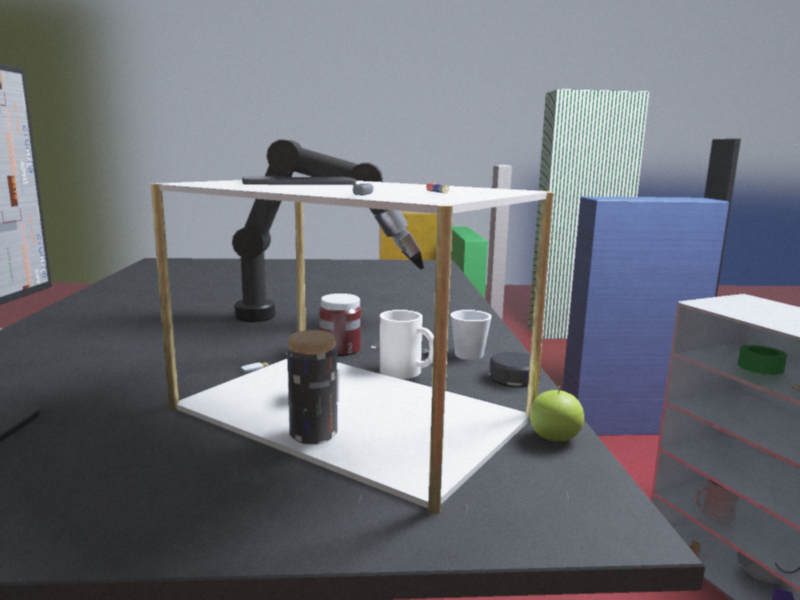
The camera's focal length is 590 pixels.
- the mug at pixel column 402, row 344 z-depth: 98.4 centimeters
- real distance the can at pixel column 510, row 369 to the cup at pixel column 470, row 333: 13.5 centimeters
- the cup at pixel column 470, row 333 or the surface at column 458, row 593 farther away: The cup at pixel column 470, row 333
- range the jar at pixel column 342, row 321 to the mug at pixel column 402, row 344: 14.8 centimeters
